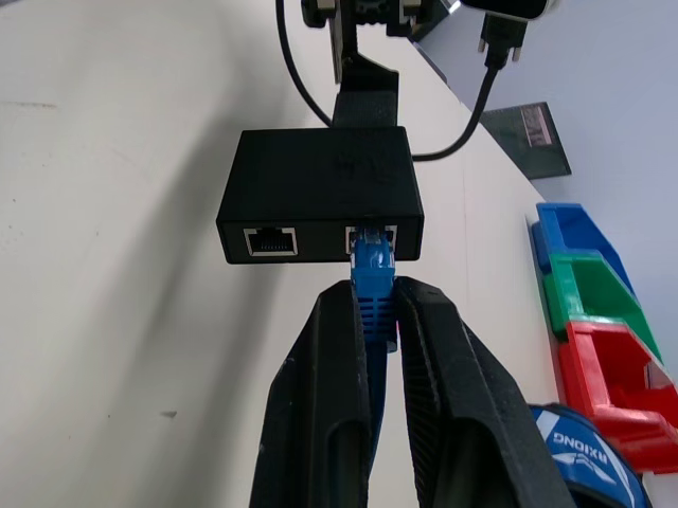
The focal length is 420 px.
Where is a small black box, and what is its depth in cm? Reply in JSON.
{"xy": [304, 185], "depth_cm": 13.2}
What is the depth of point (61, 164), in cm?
19.0
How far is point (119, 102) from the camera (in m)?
0.23
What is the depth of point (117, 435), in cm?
15.8
